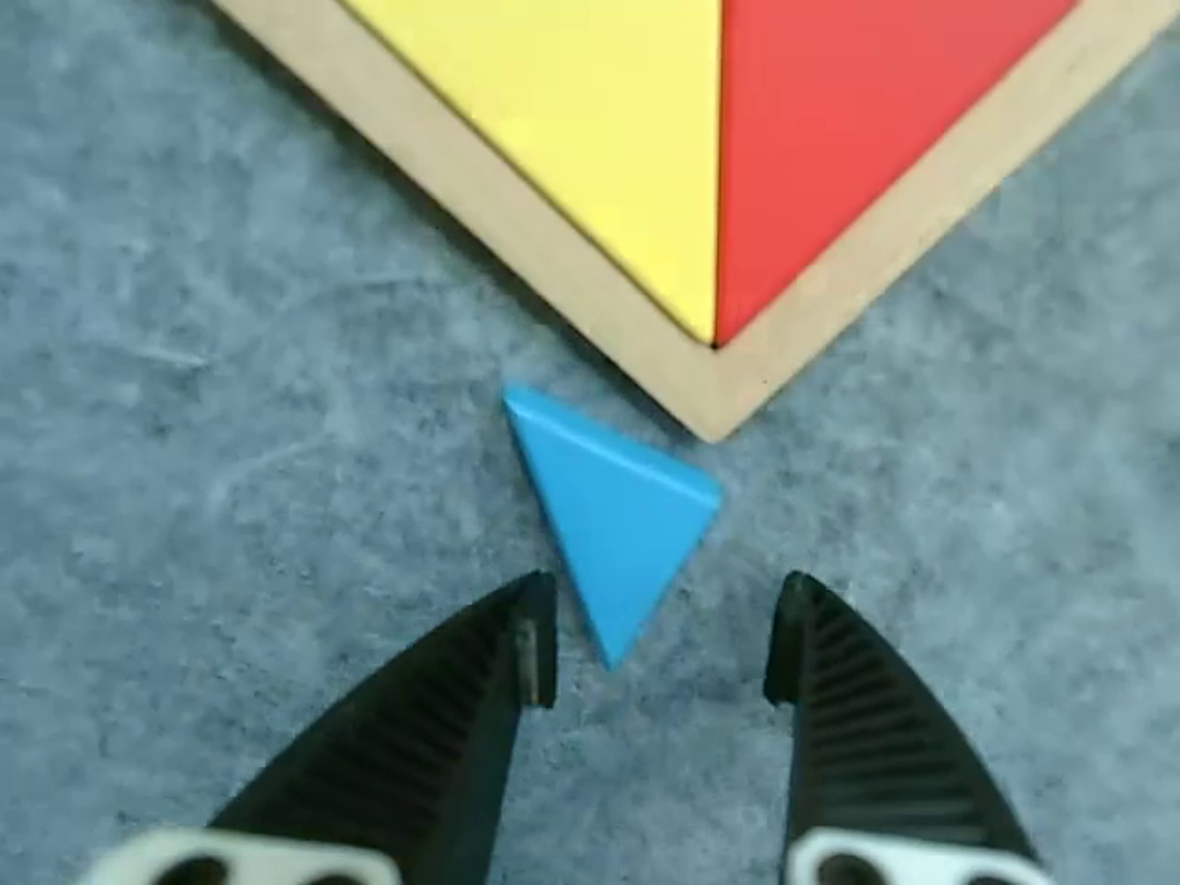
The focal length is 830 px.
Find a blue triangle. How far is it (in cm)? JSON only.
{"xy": [618, 507], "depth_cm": 11.9}
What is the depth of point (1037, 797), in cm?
14.8
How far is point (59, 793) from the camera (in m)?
0.153
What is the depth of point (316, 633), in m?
0.138
